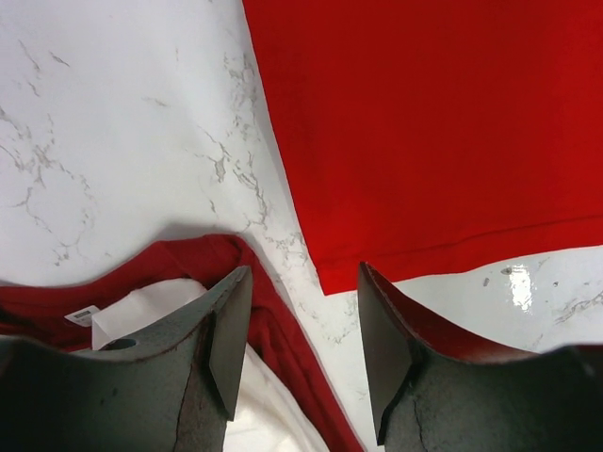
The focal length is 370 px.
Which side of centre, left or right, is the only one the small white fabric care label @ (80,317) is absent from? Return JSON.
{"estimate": "right"}
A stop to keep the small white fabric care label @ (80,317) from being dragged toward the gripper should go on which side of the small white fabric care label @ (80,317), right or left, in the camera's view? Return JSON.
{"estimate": "right"}
